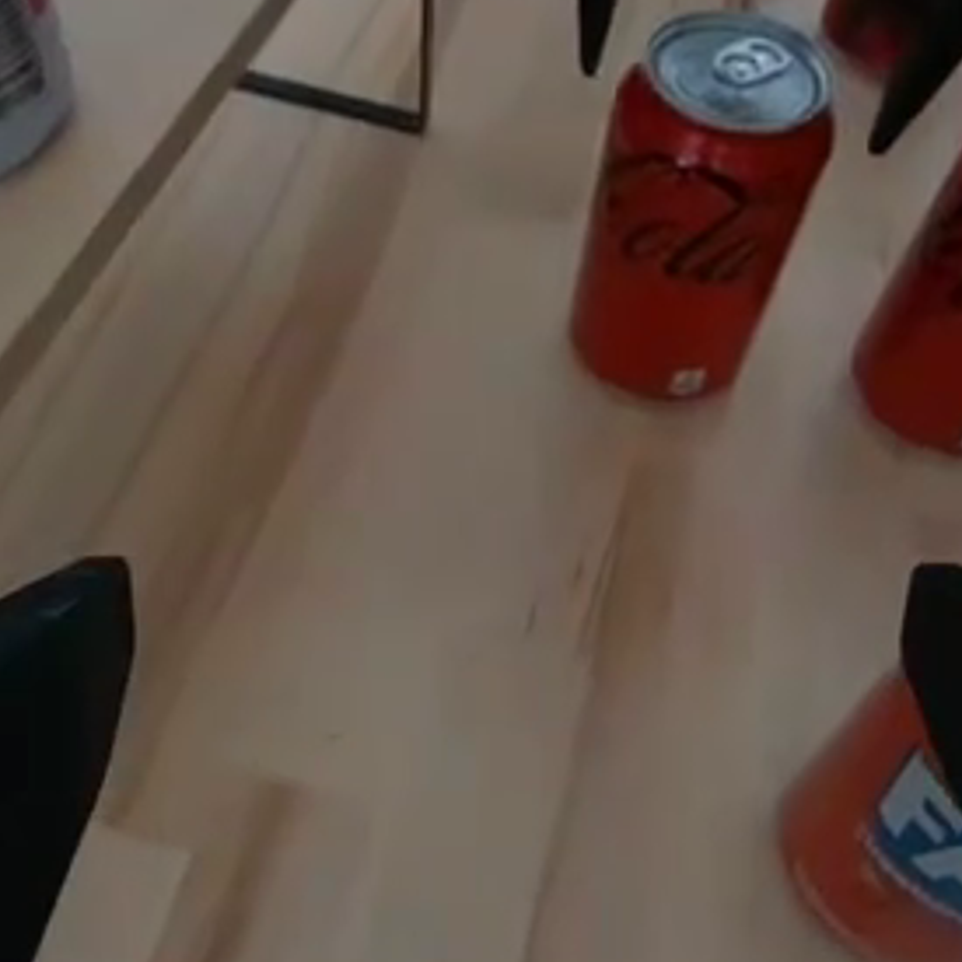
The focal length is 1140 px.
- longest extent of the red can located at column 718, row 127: 12.7 cm.
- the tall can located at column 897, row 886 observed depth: 26.1 cm.
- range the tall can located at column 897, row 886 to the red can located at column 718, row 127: 19.7 cm.
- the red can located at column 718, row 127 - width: 6.1 cm.
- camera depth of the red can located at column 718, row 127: 31.0 cm.
